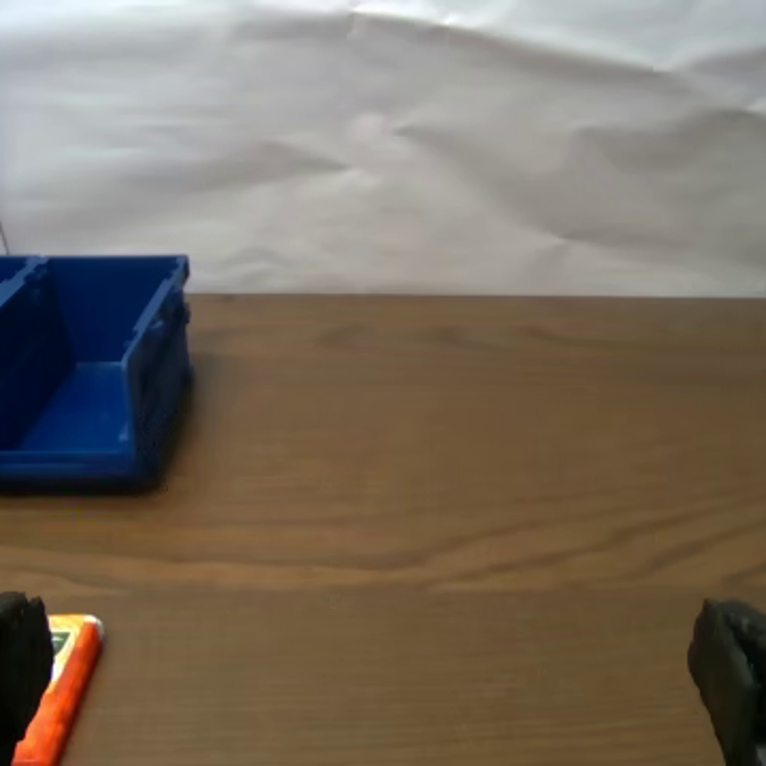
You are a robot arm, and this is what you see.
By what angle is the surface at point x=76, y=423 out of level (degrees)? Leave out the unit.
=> 1
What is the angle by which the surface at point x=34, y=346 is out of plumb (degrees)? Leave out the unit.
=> 0
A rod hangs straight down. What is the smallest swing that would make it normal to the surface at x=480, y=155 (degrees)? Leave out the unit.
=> 89
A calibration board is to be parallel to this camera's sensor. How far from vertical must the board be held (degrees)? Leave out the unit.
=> 30
